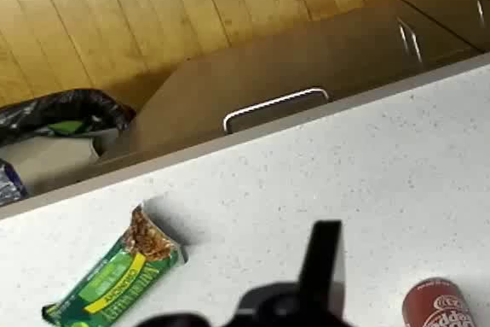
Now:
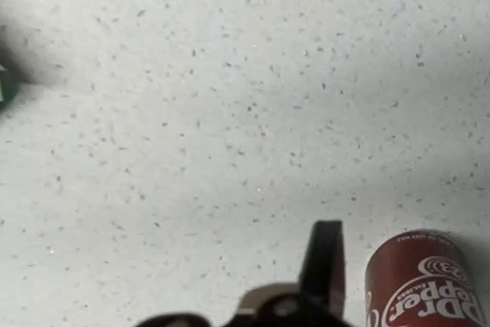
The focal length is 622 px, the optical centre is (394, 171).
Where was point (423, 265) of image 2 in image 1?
[436, 303]
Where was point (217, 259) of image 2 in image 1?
hidden
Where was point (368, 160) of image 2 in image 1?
[391, 245]
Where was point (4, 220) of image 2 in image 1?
hidden
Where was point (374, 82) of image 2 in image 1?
[386, 201]
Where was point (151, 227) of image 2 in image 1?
hidden
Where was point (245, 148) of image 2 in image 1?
hidden
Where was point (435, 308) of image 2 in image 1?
out of view
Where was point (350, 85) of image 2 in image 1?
[373, 206]
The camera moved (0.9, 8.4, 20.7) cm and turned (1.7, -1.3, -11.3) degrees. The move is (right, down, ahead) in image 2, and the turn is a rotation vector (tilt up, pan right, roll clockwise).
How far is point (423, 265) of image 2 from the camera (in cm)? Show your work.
Same point in image 1: (436, 303)
Lens distortion: small
Corrected for the turn = (436, 303) rotated by (-1.7, 1.3, 11.3) degrees = (422, 330)
Parallax in y = 330 - 265 = 65 px
Pixels from centre = 330 - 171 = 159 px
Depth = (focal length * move down - pixels from centre * move ahead) / parallax = (622 * 8.4 - 159 * 20.7) / 65 = (5224.8 - 3291.3) / 65 = 1933.5 / 65 = 29.7 cm
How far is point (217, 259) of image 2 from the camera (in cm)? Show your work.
Same point in image 1: hidden, so can't triangulate
Depth by eye ~ 33.6 cm
